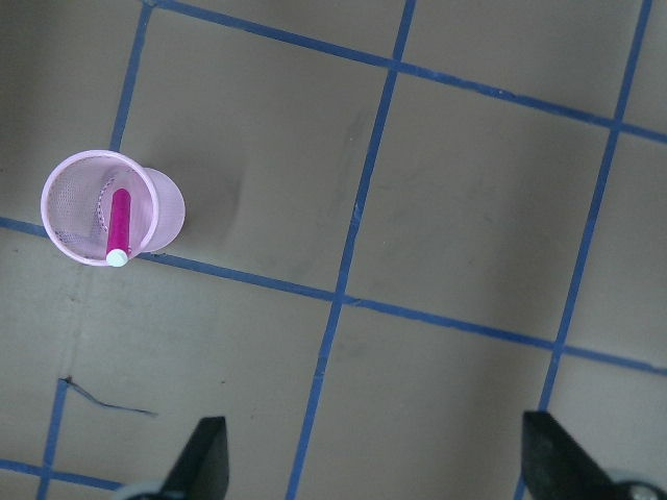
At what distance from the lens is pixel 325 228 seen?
48.7 cm

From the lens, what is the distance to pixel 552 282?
504 mm

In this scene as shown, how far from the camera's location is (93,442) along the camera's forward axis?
48.7cm

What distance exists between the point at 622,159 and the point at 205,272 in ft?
1.45

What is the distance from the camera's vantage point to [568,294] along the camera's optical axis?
0.51m

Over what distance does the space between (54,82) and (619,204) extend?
0.58 m

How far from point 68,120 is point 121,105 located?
53mm

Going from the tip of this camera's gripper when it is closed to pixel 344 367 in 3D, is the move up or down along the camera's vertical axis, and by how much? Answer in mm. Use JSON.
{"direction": "down", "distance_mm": 63}

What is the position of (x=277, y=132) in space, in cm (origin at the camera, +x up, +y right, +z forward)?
(11.6, -5.7, 47.8)

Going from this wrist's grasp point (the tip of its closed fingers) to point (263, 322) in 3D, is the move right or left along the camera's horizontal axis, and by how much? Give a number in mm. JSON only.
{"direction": "left", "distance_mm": 85}

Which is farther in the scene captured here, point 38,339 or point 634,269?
point 634,269

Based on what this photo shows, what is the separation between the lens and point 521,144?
493 millimetres

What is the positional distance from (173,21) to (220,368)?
343 mm

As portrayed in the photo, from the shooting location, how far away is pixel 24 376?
0.48 m

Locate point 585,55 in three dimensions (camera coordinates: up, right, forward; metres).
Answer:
(0.198, 0.254, 0.491)

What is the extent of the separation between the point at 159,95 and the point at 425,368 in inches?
14.97

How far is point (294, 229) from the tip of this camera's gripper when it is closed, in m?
0.34

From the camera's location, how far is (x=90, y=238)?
430mm

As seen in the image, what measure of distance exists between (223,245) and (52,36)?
0.26 metres

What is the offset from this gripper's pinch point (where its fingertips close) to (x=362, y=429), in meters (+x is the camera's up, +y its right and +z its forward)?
(-0.129, 0.016, 0.342)

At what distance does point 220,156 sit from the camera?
18.75 inches

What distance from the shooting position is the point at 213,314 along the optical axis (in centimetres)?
48.6

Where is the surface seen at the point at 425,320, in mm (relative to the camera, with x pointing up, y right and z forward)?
(-72, 93, 499)
